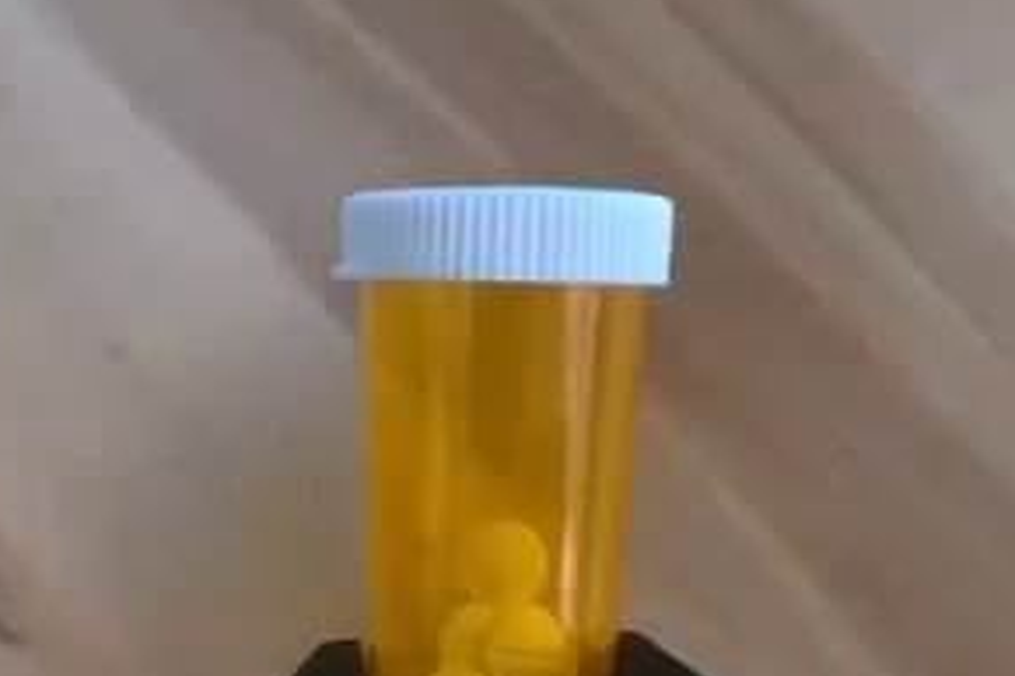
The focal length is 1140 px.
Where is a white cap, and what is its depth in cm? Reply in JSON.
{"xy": [418, 232], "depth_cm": 8.9}
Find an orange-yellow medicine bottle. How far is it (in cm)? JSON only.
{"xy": [505, 274], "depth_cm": 8.8}
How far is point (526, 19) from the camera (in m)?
0.112
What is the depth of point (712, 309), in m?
0.112
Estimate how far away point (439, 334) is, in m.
0.090
